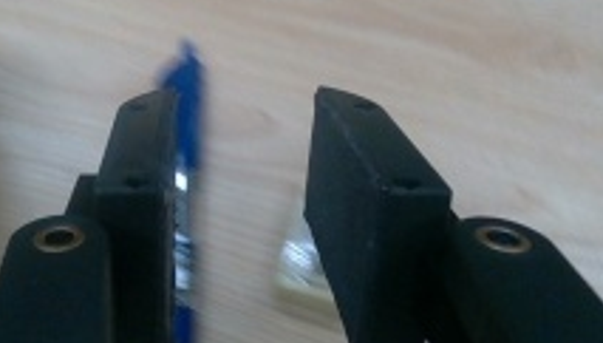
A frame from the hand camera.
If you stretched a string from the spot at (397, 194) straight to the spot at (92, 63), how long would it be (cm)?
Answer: roughly 17.1 centimetres
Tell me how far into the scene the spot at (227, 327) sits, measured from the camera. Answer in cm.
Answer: roughly 18.2 centimetres
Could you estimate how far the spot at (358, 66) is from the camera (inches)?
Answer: roughly 9.0 inches
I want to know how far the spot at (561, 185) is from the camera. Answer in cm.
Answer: roughly 21.4 centimetres
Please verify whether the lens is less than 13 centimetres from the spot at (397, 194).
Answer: yes
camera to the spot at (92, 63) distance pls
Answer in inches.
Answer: roughly 8.6 inches
